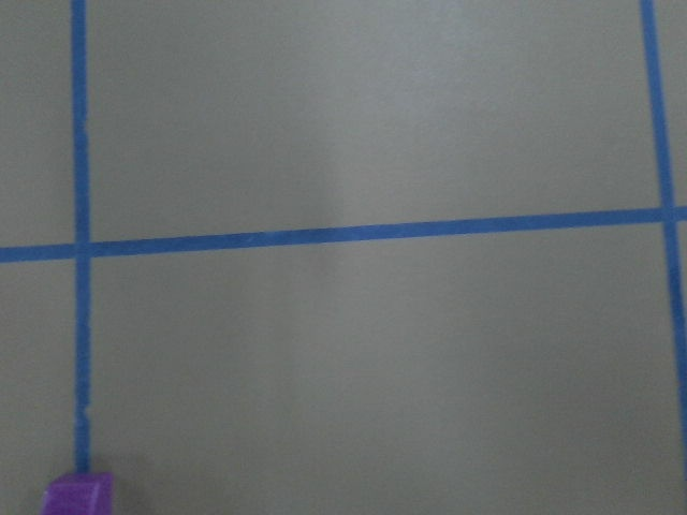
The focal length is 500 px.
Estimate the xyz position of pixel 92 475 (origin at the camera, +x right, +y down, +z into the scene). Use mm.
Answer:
(-160, 140, 314)

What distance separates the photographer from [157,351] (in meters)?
0.324

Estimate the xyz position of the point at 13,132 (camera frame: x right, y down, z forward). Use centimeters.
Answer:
(-22.2, -8.3, 33.1)

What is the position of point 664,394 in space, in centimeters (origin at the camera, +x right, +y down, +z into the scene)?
(21.6, 9.3, 33.3)

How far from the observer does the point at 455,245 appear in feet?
1.104

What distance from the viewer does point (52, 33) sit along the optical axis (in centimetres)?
33.8

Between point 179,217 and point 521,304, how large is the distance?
23.6 cm

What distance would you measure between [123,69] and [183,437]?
0.249 meters

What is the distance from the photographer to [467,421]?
32.7 cm

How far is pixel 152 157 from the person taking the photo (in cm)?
33.3

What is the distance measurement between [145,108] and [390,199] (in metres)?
0.177

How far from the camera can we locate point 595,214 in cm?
34.2

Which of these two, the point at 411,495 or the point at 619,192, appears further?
the point at 619,192

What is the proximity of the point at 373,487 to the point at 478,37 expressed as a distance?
31.5 centimetres

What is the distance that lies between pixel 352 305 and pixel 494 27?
22.0 cm

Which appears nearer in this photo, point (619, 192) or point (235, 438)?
point (235, 438)

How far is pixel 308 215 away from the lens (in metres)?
0.335

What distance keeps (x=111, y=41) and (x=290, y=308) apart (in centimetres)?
22.0

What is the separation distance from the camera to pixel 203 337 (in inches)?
12.82

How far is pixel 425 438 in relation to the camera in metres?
0.325
